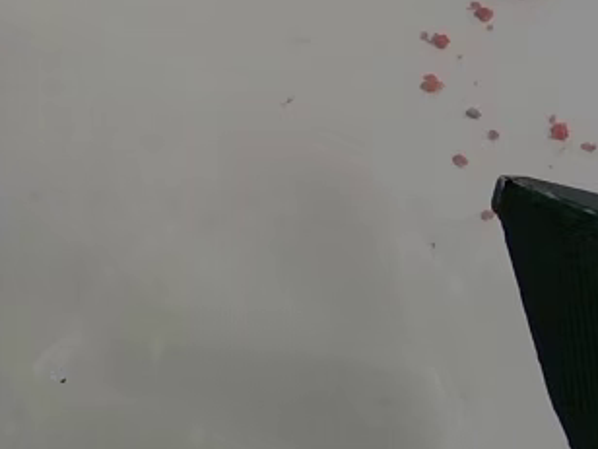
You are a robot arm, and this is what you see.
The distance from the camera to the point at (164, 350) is 11.9 cm.
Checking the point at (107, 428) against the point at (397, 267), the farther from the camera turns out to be the point at (397, 267).
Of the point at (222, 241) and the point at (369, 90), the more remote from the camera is the point at (369, 90).
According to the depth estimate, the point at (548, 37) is 17.9 cm from the camera.
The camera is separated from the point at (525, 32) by 17.8 cm.
